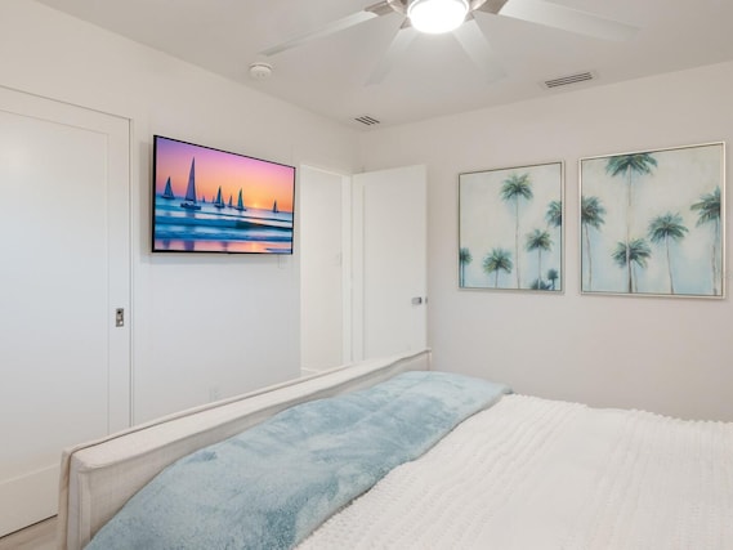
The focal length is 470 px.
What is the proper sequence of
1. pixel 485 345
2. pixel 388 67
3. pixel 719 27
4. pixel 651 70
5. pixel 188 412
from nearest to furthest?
1. pixel 188 412
2. pixel 388 67
3. pixel 719 27
4. pixel 651 70
5. pixel 485 345

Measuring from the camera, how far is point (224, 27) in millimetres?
2427

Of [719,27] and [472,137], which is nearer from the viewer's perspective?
[719,27]

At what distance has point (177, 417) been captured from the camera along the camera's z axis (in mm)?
1434

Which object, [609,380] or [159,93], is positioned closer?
[159,93]

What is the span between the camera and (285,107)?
3.54 m

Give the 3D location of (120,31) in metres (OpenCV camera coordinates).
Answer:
(-1.31, -1.29, 2.44)

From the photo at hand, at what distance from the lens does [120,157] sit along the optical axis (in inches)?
98.9

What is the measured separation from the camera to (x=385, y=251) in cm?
403

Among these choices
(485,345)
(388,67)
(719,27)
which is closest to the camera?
(388,67)

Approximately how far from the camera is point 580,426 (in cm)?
180

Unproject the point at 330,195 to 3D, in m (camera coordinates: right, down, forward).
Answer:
(-0.37, -0.82, 4.79)

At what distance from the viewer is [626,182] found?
3217 mm

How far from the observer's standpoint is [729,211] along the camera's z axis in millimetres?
2943

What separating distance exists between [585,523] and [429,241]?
10.0ft

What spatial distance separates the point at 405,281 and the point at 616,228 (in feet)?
5.15

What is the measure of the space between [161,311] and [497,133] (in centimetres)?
277

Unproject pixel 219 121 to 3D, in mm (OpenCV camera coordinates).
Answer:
(-970, -1011, 3059)

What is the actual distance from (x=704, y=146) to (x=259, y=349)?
3.17m

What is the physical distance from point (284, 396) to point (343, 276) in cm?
269

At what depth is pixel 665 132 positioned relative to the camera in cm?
312

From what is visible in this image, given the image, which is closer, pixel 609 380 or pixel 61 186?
pixel 61 186

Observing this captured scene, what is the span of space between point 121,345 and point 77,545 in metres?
1.58
